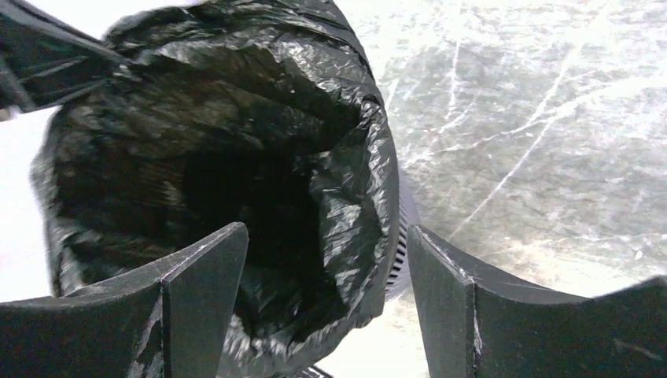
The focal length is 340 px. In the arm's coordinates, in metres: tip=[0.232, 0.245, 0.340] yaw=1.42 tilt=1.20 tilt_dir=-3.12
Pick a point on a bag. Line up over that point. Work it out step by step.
Bag: pixel (230, 131)
Where the gripper would land: (355, 240)
Error right in the picture ≈ -0.128 m
Error up in the picture ≈ 0.104 m
Picture right, in the arm's axes = (cos(yaw), sin(yaw)) = (cos(1.42), sin(1.42)) = (0.150, 0.989)
Picture up, in the arm's axes = (-sin(yaw), cos(yaw)) = (-0.989, 0.150)
Move = error right · picture right + error up · picture up = -0.128 · (0.150, 0.989) + 0.104 · (-0.989, 0.150) = (-0.122, -0.111) m
New position = tip + move = (0.232, 0.245) + (-0.122, -0.111) = (0.110, 0.134) m
Length of the move = √((-0.122)² + (-0.111)²) = 0.165 m
Already lined up (within 0.02 m)? 0.165 ≥ 0.02, so no
